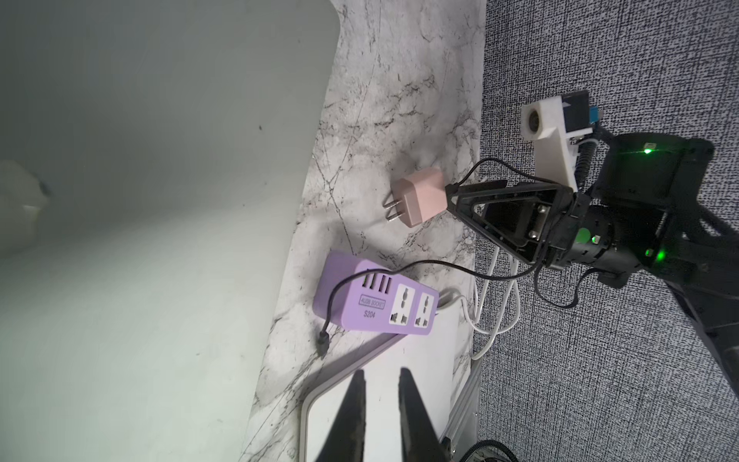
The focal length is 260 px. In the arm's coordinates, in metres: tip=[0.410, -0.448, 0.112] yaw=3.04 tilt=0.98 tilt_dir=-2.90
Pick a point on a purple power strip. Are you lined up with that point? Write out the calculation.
Purple power strip: at (381, 302)
Going straight down, the gripper lands at: (257, 317)
Gap right in the picture ≈ 0.090 m
Gap up in the picture ≈ -0.020 m (measured in the arm's xy plane; from this camera angle, the point appears above the landing spot)
Picture right, in the arm's axes = (cos(yaw), sin(yaw)) = (cos(3.04), sin(3.04)) = (-0.995, 0.101)
Picture up, in the arm's axes = (-sin(yaw), cos(yaw)) = (-0.101, -0.995)
Move = gap right × picture right + gap up × picture up = 0.090 × (-0.995, 0.101) + (-0.020) × (-0.101, -0.995) = (-0.088, 0.029) m
New position = tip + move = (0.410, -0.448) + (-0.088, 0.029) = (0.322, -0.419) m
Length of the move = √((-0.088)² + 0.029²) = 0.093 m
Lined up (within 0.02 m)? 0.093 ≥ 0.02, so no
